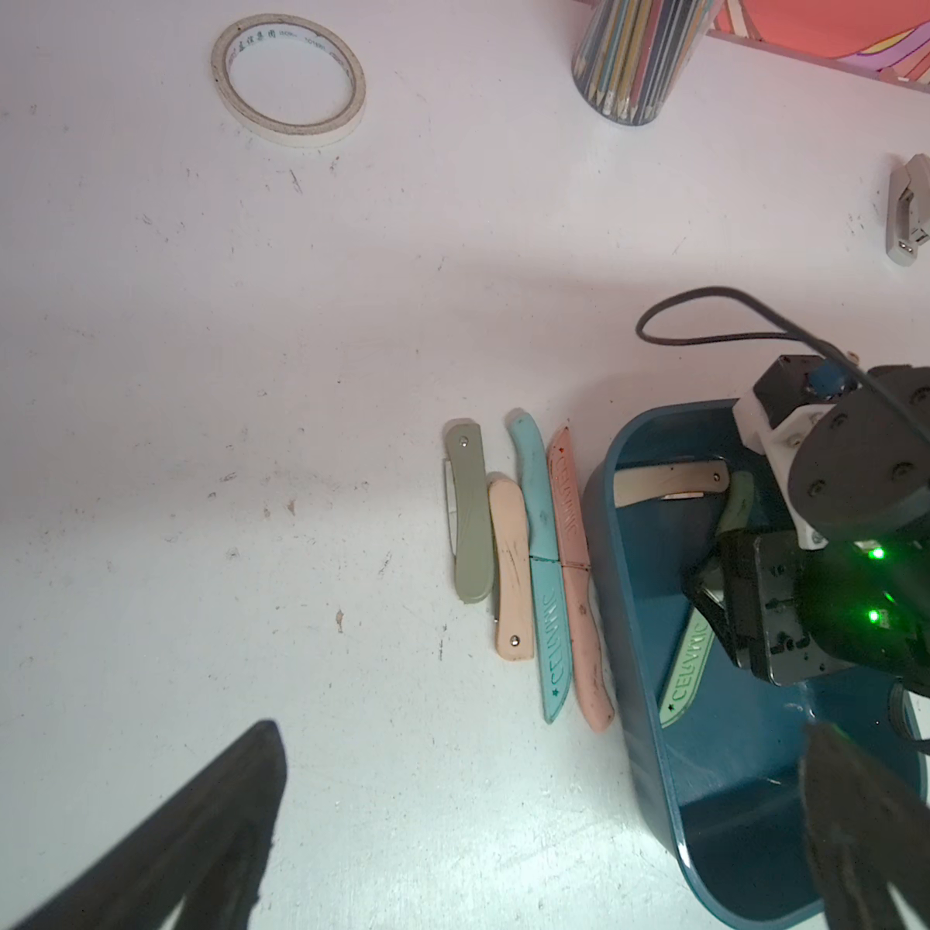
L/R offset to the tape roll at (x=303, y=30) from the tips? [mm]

155 millimetres left, more or less.

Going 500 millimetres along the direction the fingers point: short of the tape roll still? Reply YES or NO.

NO.

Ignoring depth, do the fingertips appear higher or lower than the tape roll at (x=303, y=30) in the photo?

In the photo, the fingertips appear lower than the tape roll at (x=303, y=30).

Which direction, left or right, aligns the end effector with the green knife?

I'd say right.

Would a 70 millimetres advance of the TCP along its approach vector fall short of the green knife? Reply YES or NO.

YES.

